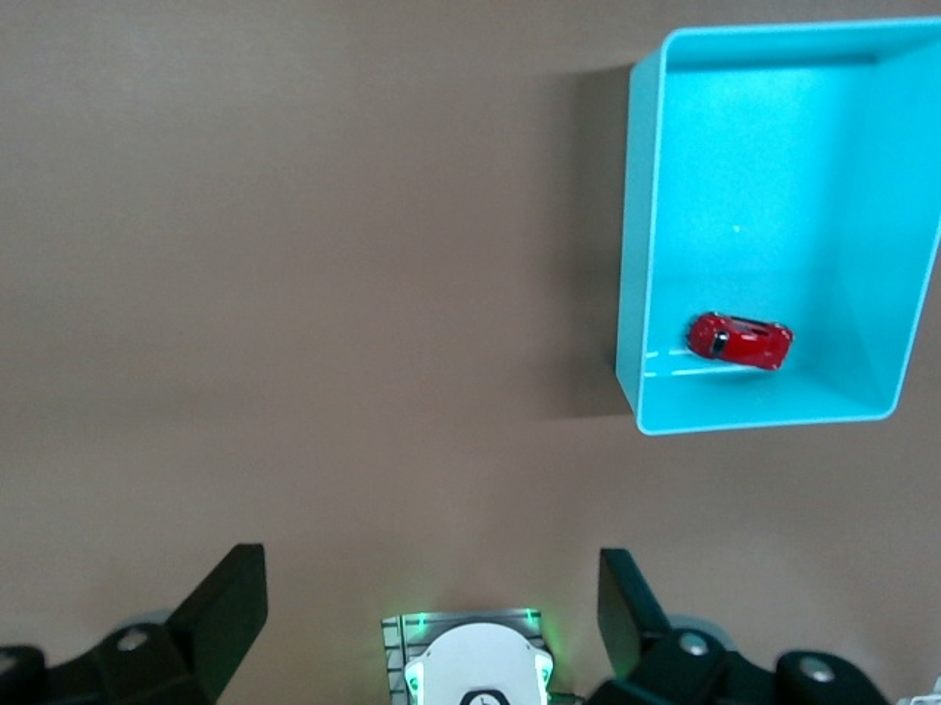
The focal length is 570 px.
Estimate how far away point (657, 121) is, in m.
0.41
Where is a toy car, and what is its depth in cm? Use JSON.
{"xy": [716, 337], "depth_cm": 53.5}
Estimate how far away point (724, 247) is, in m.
0.53
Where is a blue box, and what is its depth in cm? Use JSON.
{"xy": [782, 204], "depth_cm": 51.9}
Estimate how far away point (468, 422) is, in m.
0.58
